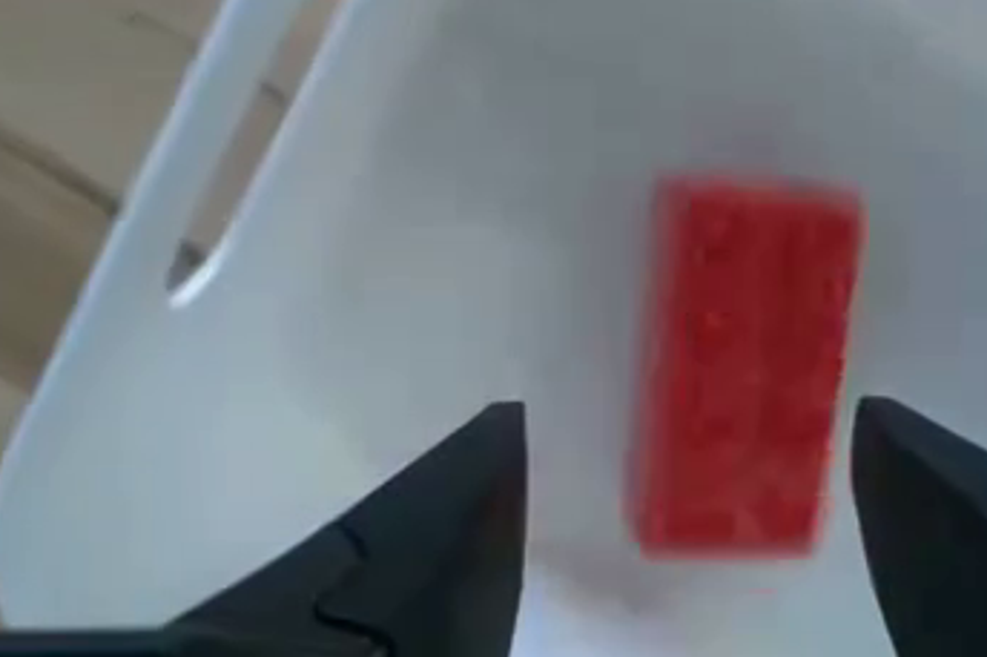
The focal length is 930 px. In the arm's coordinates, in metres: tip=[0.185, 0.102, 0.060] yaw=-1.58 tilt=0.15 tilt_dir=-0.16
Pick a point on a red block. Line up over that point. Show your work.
Red block: pixel (730, 417)
Spot straight below the gripper: (658, 300)
Offset right in the picture ~ 0.009 m
Offset up in the picture ~ -0.013 m
Picture right, in the arm's axes = (cos(yaw), sin(yaw)) = (cos(-1.58), sin(-1.58)) = (-0.009, -1.000)
Picture up, in the arm's axes = (-sin(yaw), cos(yaw)) = (1.000, -0.009)
Move = offset right * picture right + offset up * picture up = 0.009 * (-0.009, -1.000) + (-0.013) * (1.000, -0.009) = (-0.013, -0.009) m
Goal = tip + move = (0.185, 0.102) + (-0.013, -0.009) = (0.172, 0.093) m
Length of the move = sqrt((-0.013)**2 + (-0.009)**2) = 0.016 m
Already lined up (within 0.02 m)? 0.016 < 0.02, so yes
